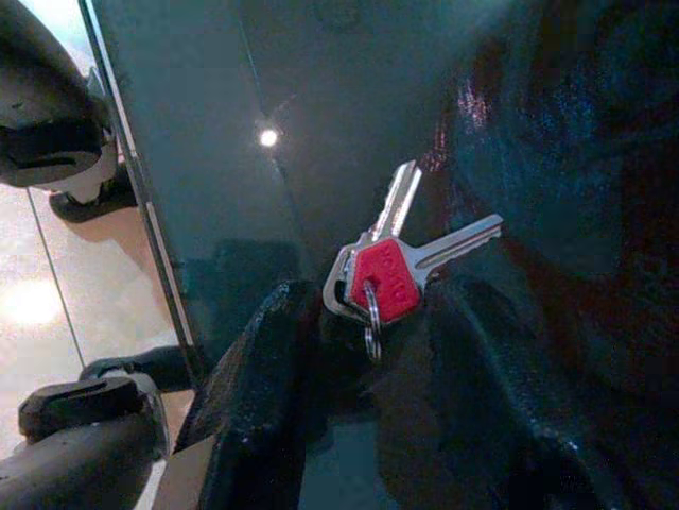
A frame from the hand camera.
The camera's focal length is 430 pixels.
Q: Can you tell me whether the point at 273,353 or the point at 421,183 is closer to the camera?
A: the point at 273,353
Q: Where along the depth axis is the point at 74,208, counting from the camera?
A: 26.4 in
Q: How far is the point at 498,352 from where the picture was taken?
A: 2.8 in
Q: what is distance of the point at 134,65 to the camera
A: 5.1 in
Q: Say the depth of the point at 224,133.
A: 5.2 in
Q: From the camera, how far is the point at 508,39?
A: 5.9 in
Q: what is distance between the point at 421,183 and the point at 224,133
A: 2.5 in
